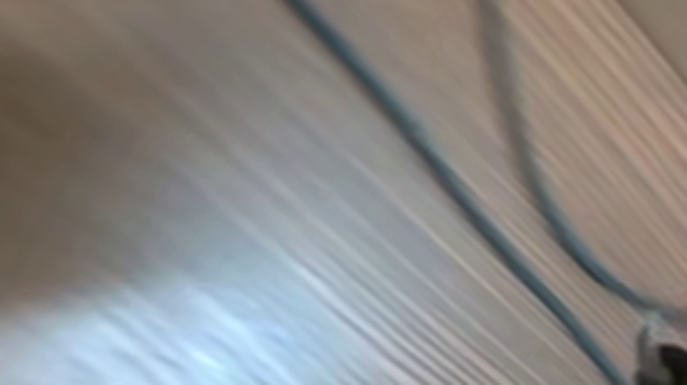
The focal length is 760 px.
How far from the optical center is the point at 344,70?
0.870ft

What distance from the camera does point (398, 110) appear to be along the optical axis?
0.901 feet

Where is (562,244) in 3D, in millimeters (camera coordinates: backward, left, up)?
(-307, -85, -20)

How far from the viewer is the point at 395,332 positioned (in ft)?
0.903

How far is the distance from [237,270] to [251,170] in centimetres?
3.3

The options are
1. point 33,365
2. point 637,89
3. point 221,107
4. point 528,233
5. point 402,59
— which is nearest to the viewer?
point 33,365

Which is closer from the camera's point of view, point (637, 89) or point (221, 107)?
point (221, 107)

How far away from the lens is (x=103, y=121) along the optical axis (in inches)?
9.04

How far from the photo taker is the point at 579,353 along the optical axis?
311 millimetres

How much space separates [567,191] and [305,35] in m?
0.125

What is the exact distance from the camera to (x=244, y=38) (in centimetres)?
24.9

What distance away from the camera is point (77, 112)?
0.742 ft

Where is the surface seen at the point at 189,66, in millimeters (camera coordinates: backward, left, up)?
(-241, 50, 41)

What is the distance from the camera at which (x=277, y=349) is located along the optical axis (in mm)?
256

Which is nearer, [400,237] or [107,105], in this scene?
[107,105]

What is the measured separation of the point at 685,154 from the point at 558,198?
0.234 feet

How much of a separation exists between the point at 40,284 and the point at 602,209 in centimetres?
21.6

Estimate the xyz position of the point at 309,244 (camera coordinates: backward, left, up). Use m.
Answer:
(-0.261, 0.012, -0.017)

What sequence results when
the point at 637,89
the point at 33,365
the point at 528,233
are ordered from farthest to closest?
the point at 637,89 → the point at 528,233 → the point at 33,365

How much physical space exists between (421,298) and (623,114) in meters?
0.119

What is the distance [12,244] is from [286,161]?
0.091 m

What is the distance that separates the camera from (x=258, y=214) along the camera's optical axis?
0.830 feet

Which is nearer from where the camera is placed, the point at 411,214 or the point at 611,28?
the point at 411,214
